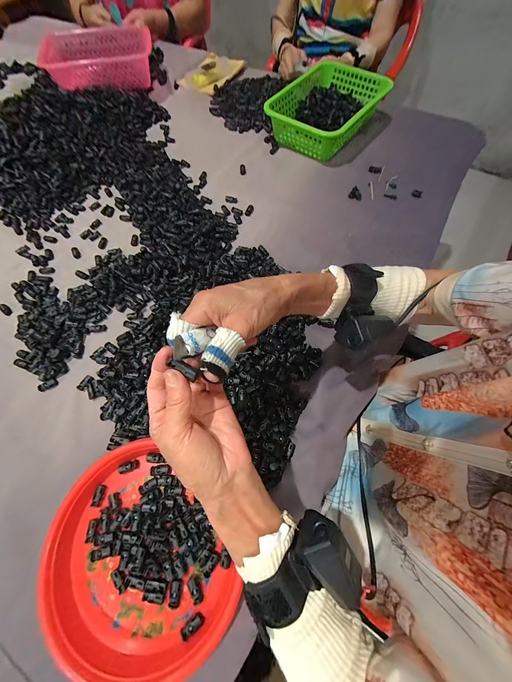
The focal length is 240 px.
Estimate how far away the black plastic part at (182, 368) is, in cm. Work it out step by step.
Endpoints: (170, 359), (197, 379)
Physical size: about 2.6 cm
Size in pixels = sqrt((197 - 170)^2 + (379 - 359)^2) = 34 px
Depth = focal length * physical size / size in pixels = 240 * 2.6 / 34 = 18.4 cm
